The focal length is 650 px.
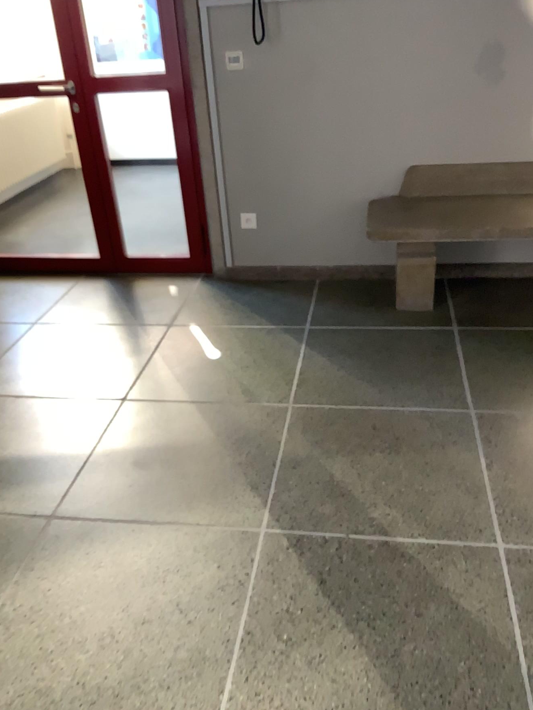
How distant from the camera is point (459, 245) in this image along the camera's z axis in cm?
316

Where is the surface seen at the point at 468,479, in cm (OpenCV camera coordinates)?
(66, 41, 214)

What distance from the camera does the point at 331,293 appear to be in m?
3.48

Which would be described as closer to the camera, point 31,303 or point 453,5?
point 453,5

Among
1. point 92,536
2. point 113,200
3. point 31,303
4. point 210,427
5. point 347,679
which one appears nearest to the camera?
point 347,679

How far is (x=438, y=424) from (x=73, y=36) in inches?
105

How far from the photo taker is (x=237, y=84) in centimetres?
326

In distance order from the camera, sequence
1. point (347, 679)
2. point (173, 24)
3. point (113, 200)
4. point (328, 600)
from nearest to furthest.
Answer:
point (347, 679)
point (328, 600)
point (173, 24)
point (113, 200)

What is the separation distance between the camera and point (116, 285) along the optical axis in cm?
381

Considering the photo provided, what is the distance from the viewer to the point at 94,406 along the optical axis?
2.67 m

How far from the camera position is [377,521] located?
2.00m

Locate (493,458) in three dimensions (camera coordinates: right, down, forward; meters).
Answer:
(0.77, 0.35, 2.23)

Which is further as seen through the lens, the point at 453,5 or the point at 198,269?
the point at 198,269

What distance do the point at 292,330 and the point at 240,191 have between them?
3.00 feet

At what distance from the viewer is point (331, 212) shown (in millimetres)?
3502

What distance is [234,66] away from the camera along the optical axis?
3.22 meters

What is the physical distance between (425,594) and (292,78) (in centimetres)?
249

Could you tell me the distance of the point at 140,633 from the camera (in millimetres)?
1709

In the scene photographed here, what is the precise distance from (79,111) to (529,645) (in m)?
3.23

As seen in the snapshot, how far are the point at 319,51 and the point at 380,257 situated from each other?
1104 mm

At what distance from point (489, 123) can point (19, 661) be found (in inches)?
116

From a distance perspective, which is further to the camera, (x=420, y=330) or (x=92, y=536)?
(x=420, y=330)

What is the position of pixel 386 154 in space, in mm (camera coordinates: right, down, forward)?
(611, -1022, 3307)
